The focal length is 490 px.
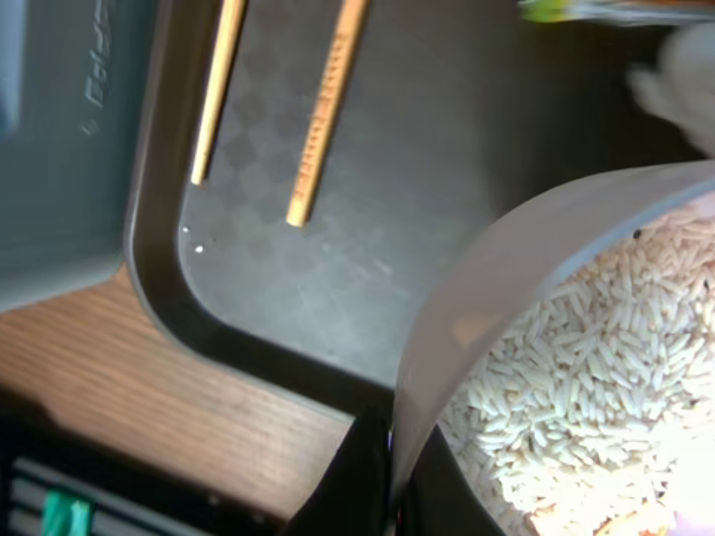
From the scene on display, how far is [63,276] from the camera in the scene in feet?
0.64

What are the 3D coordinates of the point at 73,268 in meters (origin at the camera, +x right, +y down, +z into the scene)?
(-0.112, 0.000, 0.198)

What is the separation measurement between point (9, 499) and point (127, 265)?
146 mm

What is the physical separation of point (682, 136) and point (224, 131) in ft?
0.55

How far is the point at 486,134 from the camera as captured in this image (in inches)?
6.79

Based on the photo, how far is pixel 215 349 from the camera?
8.59 inches

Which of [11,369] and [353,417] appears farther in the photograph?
[11,369]

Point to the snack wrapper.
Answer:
(662, 11)

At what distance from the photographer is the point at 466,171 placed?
0.581ft

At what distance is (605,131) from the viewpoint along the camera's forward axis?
16.3 centimetres

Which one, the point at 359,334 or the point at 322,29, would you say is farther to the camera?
the point at 359,334

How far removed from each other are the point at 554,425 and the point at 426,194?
0.09m

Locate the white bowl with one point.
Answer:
(513,276)

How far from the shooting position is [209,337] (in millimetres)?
219

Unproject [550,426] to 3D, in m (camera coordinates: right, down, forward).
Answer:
(0.051, 0.042, 0.124)

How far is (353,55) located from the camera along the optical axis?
0.18 m

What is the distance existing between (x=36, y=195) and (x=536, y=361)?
170 millimetres

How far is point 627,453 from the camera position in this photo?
0.12 metres

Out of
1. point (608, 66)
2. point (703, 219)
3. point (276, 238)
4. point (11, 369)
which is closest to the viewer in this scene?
point (703, 219)
